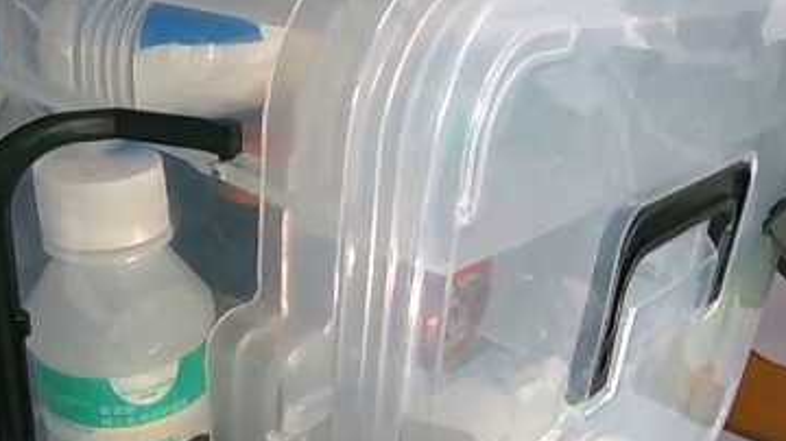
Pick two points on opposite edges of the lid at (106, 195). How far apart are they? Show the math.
Physical size: about 2.1 cm
Opposite edges: (38, 204), (164, 189)
Size in the image = sqrt((164 - 38)^2 + (204 - 189)^2) = 127 px
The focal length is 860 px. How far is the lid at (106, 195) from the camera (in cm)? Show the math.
Depth = focal length * physical size / size in the image = 860 * 2.1 / 127 = 14.2 cm
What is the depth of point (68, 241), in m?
0.140
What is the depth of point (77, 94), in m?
0.140
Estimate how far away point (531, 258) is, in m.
0.137
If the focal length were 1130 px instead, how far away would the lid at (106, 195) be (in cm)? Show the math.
Depth = focal length * physical size / size in the image = 1130 * 2.1 / 127 = 18.7 cm
